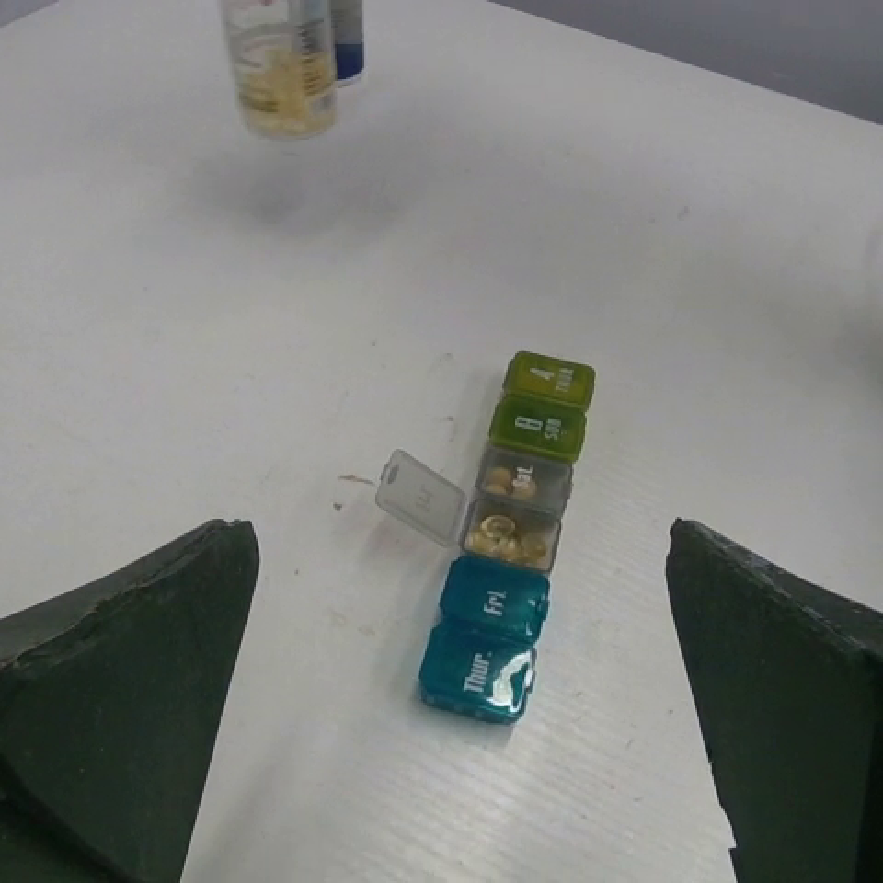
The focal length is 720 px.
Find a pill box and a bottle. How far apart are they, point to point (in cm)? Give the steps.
Pill box: pixel (475, 672), depth ≈ 25.9 cm
Bottle: pixel (278, 37), depth ≈ 34.5 cm
Gap across the image ≈ 29.4 cm
Depth gap = 34.5 − 25.9 = 8.6 cm
Straight-line distance = √(gap across the image² + depth gap²) = √(29.4² + 8.6²) = 30.6 cm
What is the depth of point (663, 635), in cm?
29.7
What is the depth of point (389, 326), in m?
0.391
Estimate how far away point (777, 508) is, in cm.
33.8
